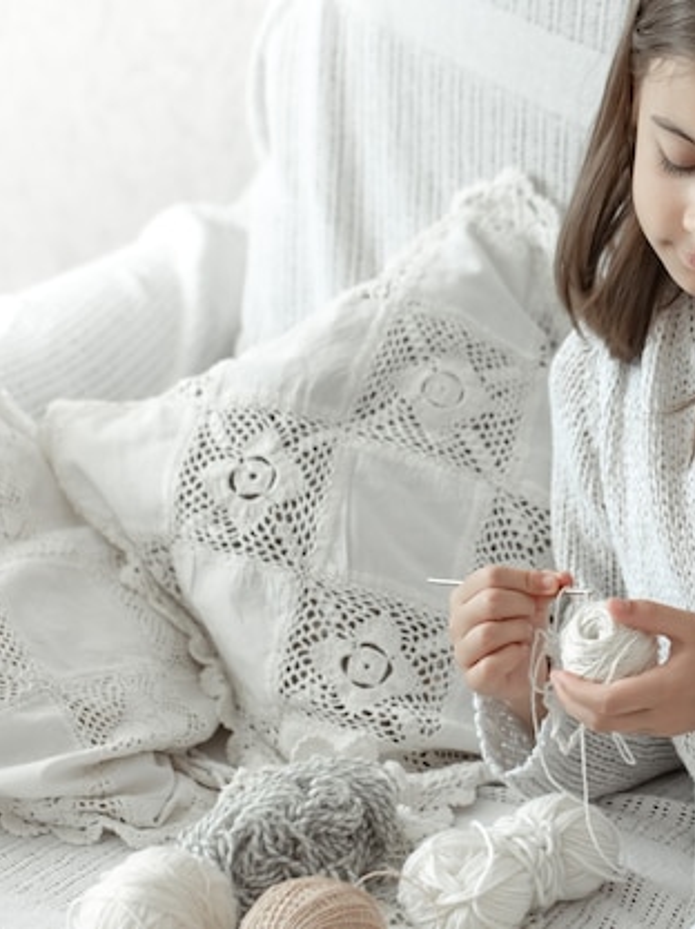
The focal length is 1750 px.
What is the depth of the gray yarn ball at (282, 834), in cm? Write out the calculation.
Edges: (182, 847), (396, 790)
True size: about 15.8 cm
Size in the image = sqrt((396 - 182)^2 + (847 - 790)^2) = 221 px
Distance = focal length * true size / size in the image = 1750 * 15.8 / 221 = 125.1 cm
